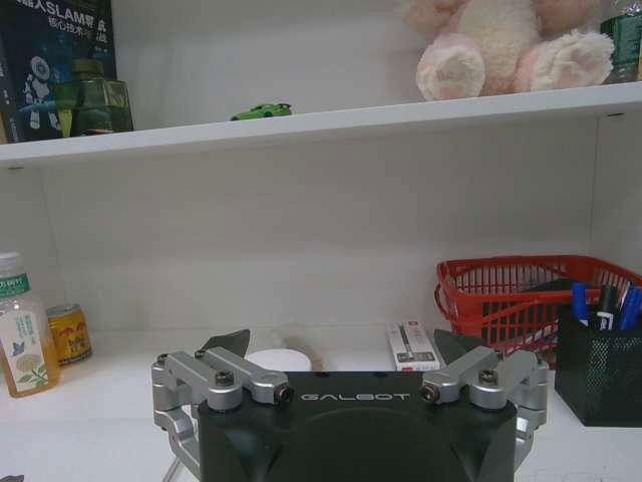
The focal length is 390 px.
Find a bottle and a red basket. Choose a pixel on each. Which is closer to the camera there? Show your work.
Bottle: pixel (92, 102), depth ~ 55.6 cm
Red basket: pixel (479, 296), depth ~ 49.2 cm
Depths: 49.2 < 55.6
Answer: red basket
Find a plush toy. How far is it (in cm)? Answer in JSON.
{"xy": [494, 47], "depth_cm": 46.1}
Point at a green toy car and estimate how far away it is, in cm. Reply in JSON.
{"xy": [266, 109], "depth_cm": 48.2}
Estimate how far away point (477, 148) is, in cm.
62.1
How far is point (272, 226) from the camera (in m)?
0.691
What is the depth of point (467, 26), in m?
0.478
